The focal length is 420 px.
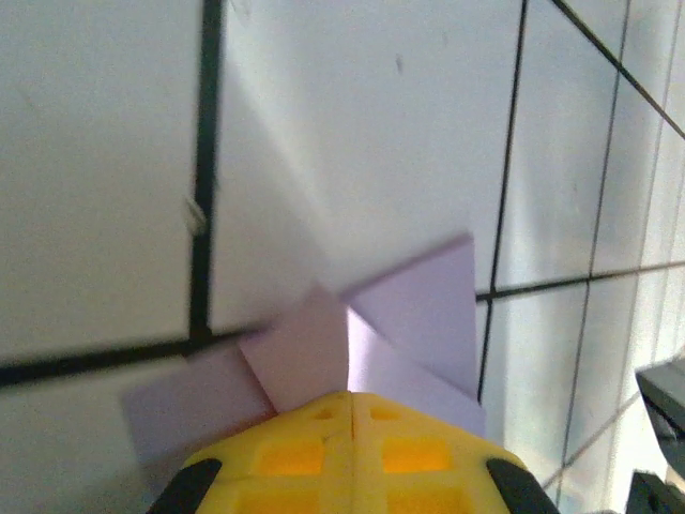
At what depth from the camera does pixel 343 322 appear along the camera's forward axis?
3.58 inches

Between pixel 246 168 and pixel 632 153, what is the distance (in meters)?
0.239

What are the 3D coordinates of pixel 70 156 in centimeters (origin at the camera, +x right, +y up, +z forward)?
(-3.5, 1.3, 5.4)

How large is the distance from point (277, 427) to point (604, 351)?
0.775 feet

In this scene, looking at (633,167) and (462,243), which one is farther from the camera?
(633,167)

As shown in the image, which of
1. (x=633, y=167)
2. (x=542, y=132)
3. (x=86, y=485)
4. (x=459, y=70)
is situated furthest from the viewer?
(x=633, y=167)

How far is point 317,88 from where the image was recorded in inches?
3.11

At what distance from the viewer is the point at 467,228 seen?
122mm

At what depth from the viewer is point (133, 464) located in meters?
0.065

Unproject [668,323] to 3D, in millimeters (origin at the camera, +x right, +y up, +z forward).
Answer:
(298, -59, 381)

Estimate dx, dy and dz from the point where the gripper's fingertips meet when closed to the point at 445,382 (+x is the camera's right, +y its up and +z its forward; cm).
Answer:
(3.0, -0.2, 3.1)

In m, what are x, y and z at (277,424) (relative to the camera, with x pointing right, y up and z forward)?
(-0.011, -0.030, 0.076)

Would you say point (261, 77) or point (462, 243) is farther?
point (462, 243)

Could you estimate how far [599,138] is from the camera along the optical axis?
7.44 inches

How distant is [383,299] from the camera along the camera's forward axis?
10.0cm

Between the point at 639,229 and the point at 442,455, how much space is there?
0.263m

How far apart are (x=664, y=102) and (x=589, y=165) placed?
0.439 feet

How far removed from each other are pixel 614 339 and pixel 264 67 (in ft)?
0.894

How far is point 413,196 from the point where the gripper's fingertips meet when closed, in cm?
5.3

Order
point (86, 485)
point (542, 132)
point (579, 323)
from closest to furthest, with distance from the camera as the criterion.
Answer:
point (86, 485) → point (542, 132) → point (579, 323)

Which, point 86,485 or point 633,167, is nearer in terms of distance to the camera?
point 86,485

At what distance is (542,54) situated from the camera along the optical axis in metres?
0.140

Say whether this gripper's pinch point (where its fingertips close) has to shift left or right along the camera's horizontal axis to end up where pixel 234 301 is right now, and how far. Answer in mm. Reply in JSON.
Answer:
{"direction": "left", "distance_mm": 20}

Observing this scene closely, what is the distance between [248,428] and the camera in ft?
0.258

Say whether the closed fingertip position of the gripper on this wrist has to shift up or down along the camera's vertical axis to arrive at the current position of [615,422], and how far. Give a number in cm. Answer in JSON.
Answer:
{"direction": "down", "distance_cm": 7.8}

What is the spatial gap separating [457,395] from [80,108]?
0.395 ft

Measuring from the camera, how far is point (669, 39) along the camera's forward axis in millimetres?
248
